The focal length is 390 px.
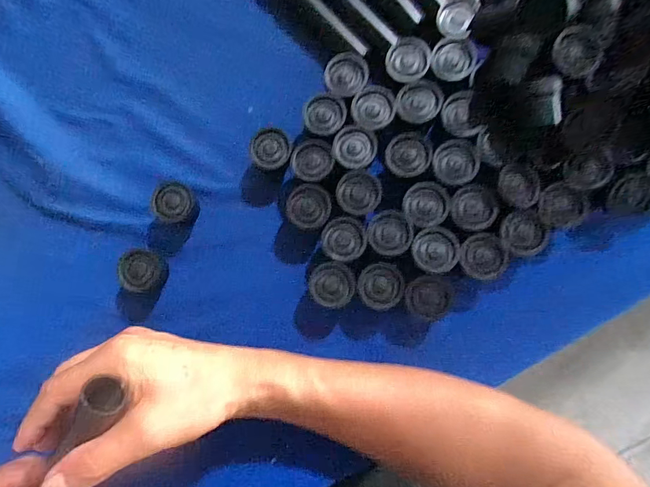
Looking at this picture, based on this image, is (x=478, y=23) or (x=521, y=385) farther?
(x=521, y=385)

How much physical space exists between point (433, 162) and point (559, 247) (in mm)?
120

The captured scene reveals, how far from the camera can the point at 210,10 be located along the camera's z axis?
1.178 ft

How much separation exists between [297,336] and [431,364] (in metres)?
0.109

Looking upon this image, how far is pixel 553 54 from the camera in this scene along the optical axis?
0.976ft

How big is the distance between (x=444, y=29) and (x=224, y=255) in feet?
0.876

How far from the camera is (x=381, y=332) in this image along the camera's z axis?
318 millimetres

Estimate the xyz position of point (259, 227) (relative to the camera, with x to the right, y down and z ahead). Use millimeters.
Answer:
(-60, -14, 345)

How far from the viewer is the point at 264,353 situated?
27.0 centimetres

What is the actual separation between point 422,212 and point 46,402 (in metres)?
0.288

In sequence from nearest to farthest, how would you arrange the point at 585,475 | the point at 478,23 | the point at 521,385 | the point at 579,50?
the point at 585,475 → the point at 579,50 → the point at 478,23 → the point at 521,385

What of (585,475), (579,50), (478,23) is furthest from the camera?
(478,23)

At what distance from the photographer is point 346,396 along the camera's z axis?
26.3cm

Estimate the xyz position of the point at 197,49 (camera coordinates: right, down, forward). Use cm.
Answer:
(-12.1, -18.2, 35.9)

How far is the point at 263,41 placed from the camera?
356mm

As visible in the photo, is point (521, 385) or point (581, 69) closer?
point (581, 69)

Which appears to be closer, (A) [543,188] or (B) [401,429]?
(B) [401,429]

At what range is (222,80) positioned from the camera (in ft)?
1.172

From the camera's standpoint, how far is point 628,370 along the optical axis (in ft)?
3.372

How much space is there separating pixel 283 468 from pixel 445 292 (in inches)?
8.33

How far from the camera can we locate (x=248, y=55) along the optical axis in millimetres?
356

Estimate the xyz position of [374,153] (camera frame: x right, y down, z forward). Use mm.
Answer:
(38, -72, 322)

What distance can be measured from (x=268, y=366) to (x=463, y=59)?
0.283 meters
